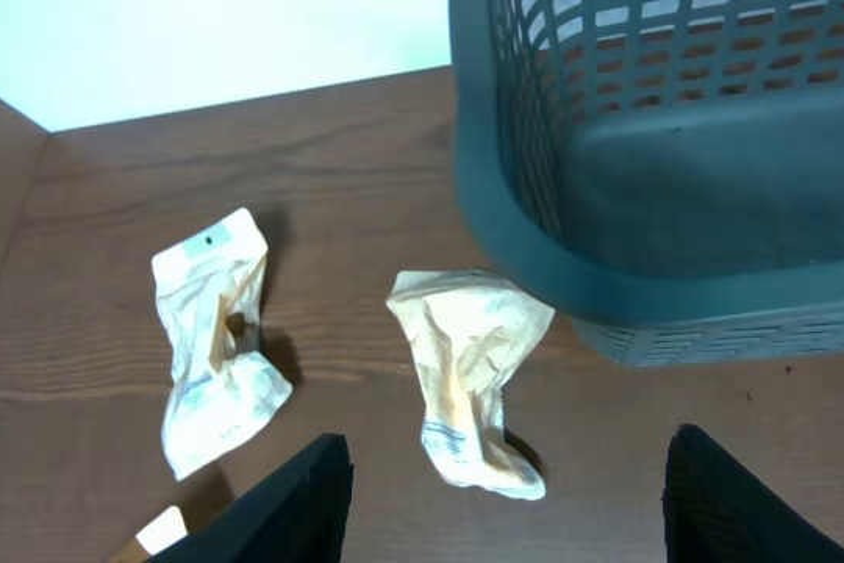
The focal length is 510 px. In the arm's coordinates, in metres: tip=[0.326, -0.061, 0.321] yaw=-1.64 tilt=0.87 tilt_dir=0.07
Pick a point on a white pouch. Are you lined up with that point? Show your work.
White pouch: at (230, 391)
Where the gripper would land, going straight down: (540, 489)
Error right in the image ≈ -0.246 m
Error up in the image ≈ 0.073 m
Image right, in the arm's axes = (cos(yaw), sin(yaw)) = (cos(-1.64), sin(-1.64)) = (-0.069, -0.998)
Image up, in the arm's axes = (-sin(yaw), cos(yaw)) = (0.998, -0.069)
Move = error right × image right + error up × image up = -0.246 × (-0.069, -0.998) + 0.073 × (0.998, -0.069) = (0.090, 0.240) m
Target = tip + move = (0.326, -0.061) + (0.090, 0.240) = (0.416, 0.179) m
Distance to move = √(0.090² + 0.240²) = 0.256 m
Lined up (within 0.02 m)? 0.256 ≥ 0.02, so no
